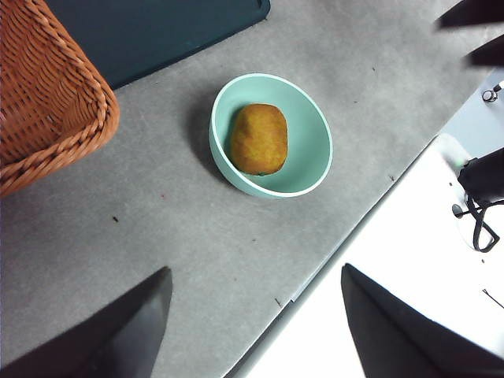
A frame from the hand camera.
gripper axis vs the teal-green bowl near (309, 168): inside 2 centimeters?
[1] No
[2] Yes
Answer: [1]
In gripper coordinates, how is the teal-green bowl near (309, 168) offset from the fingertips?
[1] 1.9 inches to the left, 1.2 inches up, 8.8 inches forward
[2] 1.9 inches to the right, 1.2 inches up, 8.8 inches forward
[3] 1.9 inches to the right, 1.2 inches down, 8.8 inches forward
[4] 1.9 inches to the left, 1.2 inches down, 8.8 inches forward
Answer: [3]
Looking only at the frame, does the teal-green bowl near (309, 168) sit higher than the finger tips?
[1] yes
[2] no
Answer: [1]
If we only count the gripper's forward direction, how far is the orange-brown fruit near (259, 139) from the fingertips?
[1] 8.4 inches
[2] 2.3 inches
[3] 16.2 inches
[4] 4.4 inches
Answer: [1]
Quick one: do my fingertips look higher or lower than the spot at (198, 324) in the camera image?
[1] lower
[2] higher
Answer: [2]
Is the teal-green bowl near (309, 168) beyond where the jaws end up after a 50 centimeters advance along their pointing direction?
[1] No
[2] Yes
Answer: [1]
